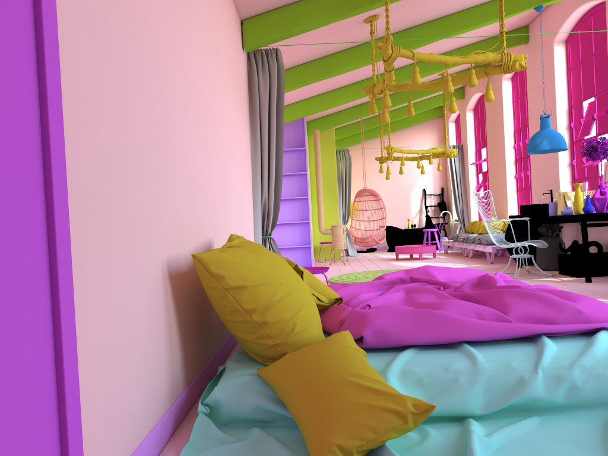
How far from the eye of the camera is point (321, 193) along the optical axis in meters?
10.9

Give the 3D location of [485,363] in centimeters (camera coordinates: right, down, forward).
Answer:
(79, 57, 230)

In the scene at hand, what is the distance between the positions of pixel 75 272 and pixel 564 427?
1889 mm

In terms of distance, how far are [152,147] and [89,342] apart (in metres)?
0.96

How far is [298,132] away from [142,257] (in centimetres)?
859

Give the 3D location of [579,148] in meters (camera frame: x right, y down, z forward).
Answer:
(4.21, -1.30, 8.03)

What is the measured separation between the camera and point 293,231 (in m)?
10.4

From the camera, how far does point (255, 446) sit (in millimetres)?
2027

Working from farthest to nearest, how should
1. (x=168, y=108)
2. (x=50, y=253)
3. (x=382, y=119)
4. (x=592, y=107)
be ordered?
(x=592, y=107) → (x=382, y=119) → (x=168, y=108) → (x=50, y=253)

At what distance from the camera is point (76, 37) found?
1535 millimetres

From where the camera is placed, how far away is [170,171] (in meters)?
2.45

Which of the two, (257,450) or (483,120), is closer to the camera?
(257,450)

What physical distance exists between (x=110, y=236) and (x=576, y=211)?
6287 mm

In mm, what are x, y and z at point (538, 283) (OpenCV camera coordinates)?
(2847, 599, 6384)

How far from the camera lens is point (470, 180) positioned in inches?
519

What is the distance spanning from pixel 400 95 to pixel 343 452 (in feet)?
33.9

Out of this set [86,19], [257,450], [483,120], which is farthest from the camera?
[483,120]

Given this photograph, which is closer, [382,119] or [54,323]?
[54,323]

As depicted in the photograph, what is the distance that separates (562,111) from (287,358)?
7714 mm

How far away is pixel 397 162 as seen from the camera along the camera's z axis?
15464 millimetres

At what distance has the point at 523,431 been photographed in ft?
6.73

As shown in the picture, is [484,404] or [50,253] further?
[484,404]

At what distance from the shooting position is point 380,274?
808cm
